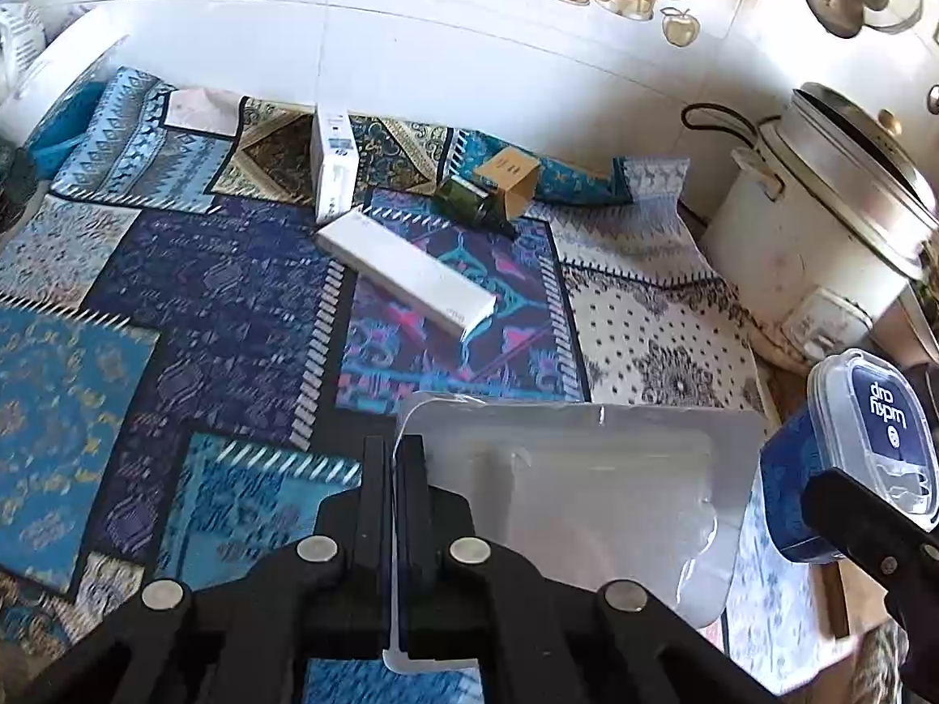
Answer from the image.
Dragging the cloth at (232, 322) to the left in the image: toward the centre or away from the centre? away from the centre
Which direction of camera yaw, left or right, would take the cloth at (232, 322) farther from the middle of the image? right
